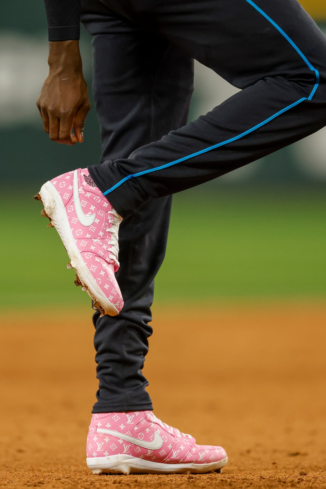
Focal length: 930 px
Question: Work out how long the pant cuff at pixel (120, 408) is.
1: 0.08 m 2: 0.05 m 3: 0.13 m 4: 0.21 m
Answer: 3

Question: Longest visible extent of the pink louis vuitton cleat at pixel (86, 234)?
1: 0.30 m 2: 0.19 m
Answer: 1

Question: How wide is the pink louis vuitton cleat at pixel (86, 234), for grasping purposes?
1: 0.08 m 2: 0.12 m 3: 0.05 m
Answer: 2

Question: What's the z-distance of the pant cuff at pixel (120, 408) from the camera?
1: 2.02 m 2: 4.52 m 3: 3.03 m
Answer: 1

